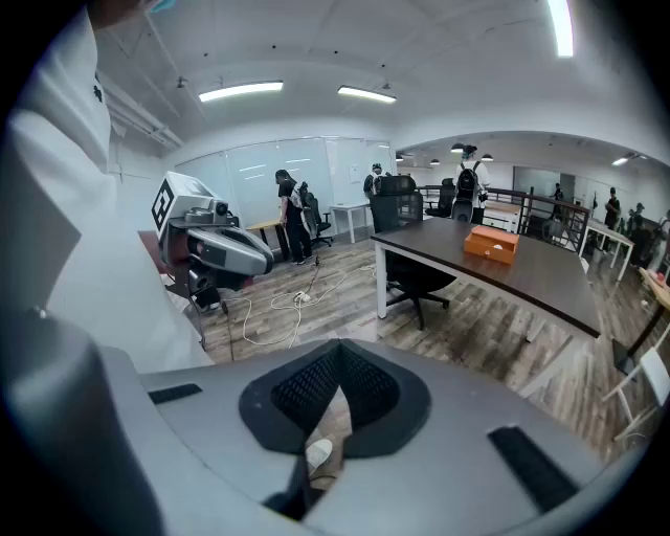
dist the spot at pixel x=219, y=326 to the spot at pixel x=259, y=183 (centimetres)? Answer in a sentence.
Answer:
The vector from the spot at pixel x=219, y=326 to the spot at pixel x=259, y=183 has a length of 280 cm.
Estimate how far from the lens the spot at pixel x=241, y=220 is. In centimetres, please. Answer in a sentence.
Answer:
The distance from the camera to the spot at pixel x=241, y=220 is 296 cm.
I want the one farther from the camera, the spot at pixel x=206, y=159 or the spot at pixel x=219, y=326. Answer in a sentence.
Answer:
Between the spot at pixel x=219, y=326 and the spot at pixel x=206, y=159, the one that lies farther from the camera is the spot at pixel x=206, y=159.
